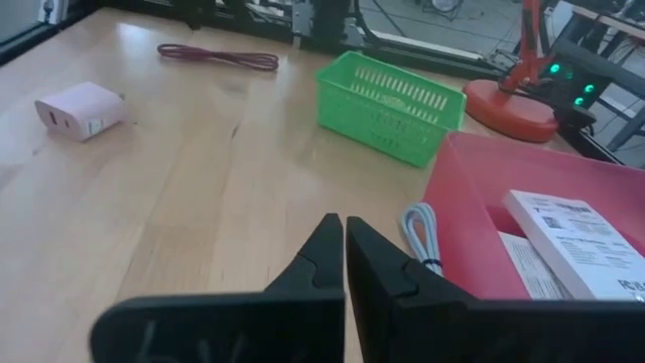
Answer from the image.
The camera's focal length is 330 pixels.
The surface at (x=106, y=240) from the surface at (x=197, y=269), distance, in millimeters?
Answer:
59 mm
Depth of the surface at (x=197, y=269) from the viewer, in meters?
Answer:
0.200 m
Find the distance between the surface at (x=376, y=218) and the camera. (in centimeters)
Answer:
27.2 cm
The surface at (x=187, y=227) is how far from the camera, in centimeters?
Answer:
22.2 cm
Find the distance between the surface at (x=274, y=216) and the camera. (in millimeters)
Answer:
248 mm
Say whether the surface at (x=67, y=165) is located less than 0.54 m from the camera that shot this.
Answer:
Yes
